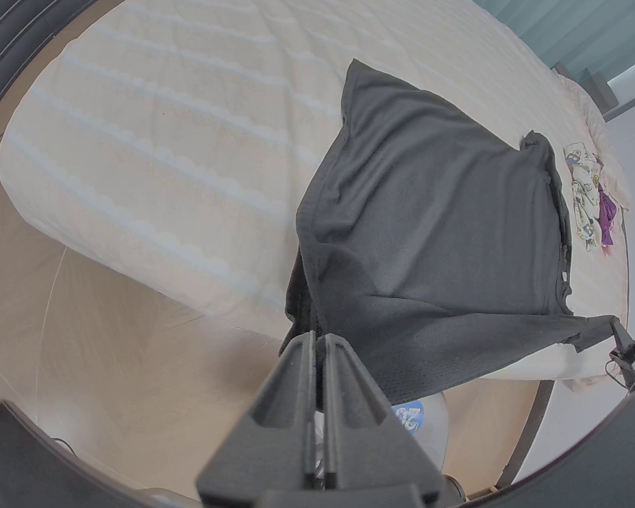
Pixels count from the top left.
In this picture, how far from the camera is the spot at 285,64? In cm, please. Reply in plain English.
Looking through the camera, the spot at 285,64 is about 24.8 centimeters away.
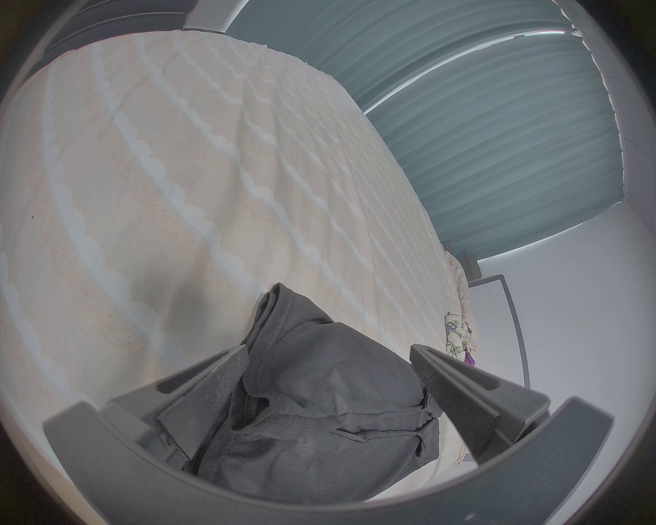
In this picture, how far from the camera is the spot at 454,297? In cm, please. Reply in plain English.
Looking through the camera, the spot at 454,297 is about 99.3 centimeters away.
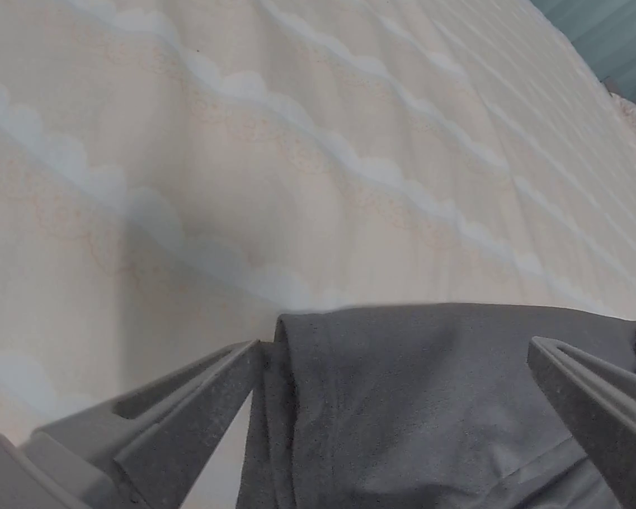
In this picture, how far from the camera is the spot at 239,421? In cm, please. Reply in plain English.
Looking through the camera, the spot at 239,421 is about 10.6 centimeters away.
